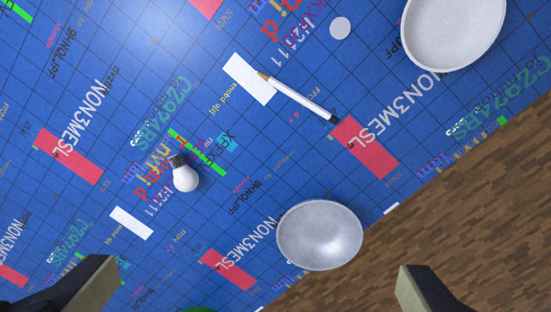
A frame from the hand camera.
### Which one is less deep in the scene, the bulb located at (182, 173) or the coin located at (340, 28)?
coin

### Which is farther away in this picture, the bowl located at (319, 234) or the pencil located at (299, 98)?
bowl

### I wonder if the spot at (492, 8) is further away from the camera than the spot at (189, 240). True or false?
False

### Does the spot at (287, 240) sit beyond the 200 mm mark from the camera? True or false?
True

